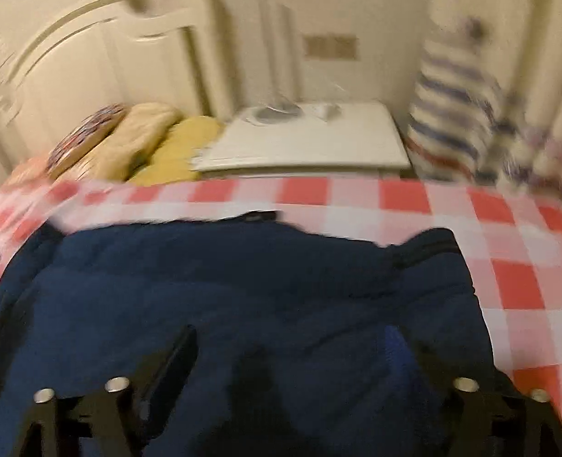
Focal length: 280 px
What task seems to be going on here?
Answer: A dark blue garment on a bed seems to be getting handled, perhaps to fold or straighten it.
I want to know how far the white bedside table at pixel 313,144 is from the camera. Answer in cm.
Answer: ~69.9 cm
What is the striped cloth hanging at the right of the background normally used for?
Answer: Covering a window or doorway
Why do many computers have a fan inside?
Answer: The fan moves air over the hot parts to keep them cool.
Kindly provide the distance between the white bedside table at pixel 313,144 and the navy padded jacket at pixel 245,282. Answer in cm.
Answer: ~58.0 cm
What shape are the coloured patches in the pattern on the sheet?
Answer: They are squares or rectangles, arranged in a check.
